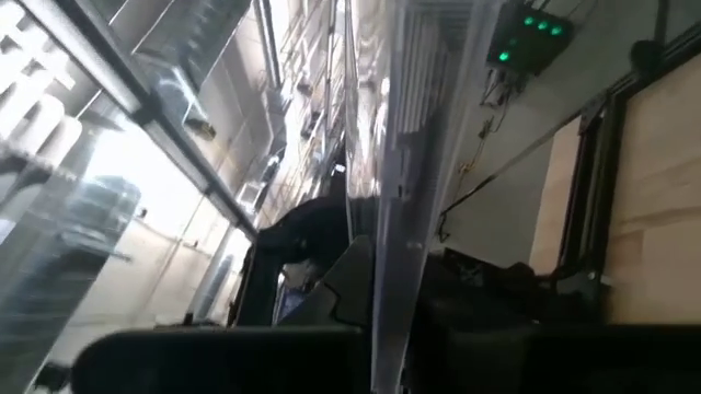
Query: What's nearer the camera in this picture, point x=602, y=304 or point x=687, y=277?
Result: Point x=687, y=277
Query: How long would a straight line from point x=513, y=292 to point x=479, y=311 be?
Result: Approx. 46.1 cm
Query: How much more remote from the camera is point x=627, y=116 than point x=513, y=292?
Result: Approx. 8.9 cm
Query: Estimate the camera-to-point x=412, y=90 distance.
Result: Approx. 6.6 cm
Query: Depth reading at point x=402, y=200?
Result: Approx. 7.2 cm
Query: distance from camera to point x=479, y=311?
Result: Approx. 6.3 cm
